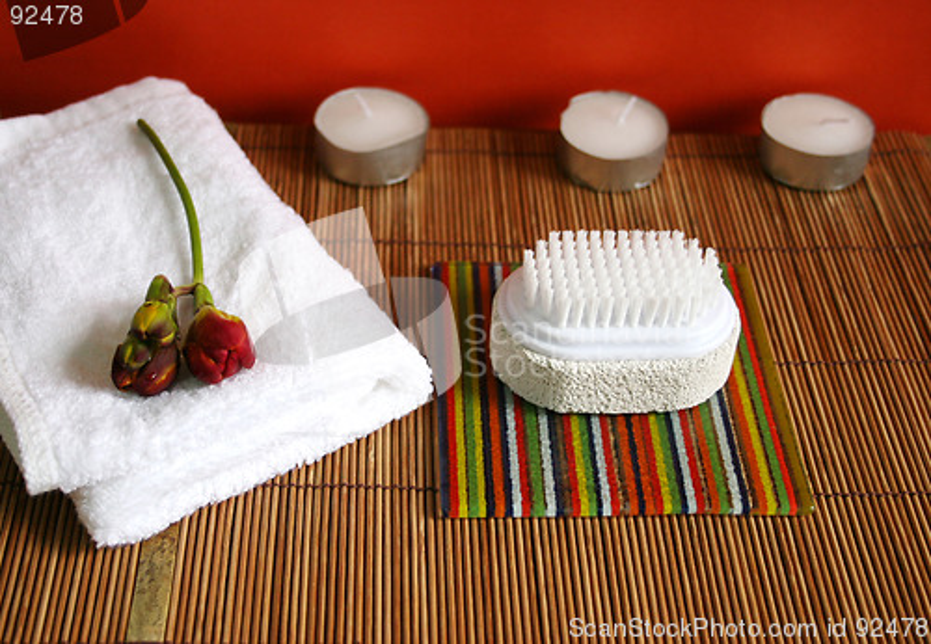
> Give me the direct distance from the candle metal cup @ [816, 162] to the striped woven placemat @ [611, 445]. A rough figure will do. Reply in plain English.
Around 14 centimetres, point to point.
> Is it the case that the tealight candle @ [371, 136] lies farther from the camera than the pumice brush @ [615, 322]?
yes
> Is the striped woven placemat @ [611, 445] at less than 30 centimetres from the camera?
no
